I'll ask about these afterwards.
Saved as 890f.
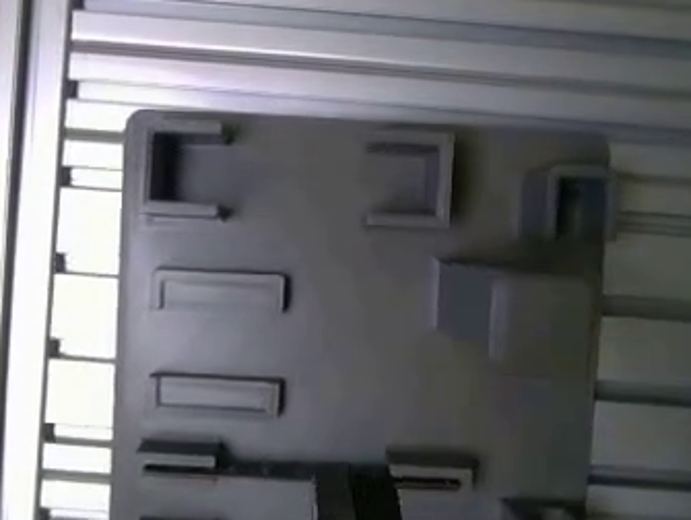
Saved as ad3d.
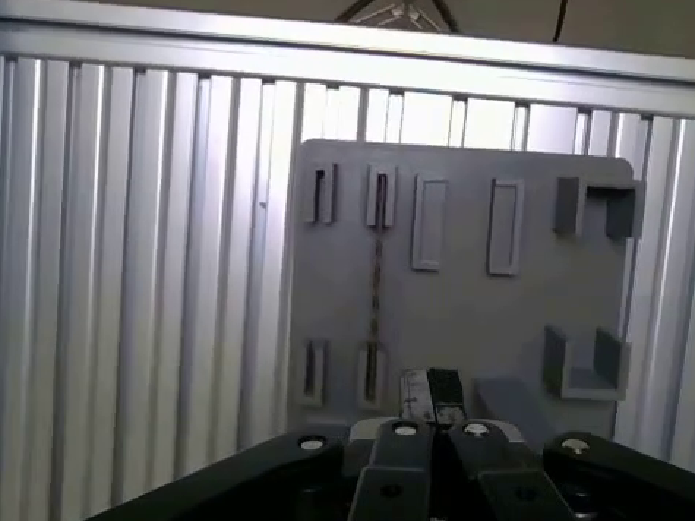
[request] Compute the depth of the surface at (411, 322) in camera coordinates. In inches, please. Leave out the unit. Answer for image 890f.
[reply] 14.5
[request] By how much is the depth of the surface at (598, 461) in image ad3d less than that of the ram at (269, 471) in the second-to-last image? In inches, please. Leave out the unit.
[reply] 9.9
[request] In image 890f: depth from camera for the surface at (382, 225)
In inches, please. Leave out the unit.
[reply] 14.3
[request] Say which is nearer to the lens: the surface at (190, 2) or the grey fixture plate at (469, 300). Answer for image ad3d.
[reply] grey fixture plate at (469, 300)
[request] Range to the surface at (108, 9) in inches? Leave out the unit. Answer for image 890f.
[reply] 14.5
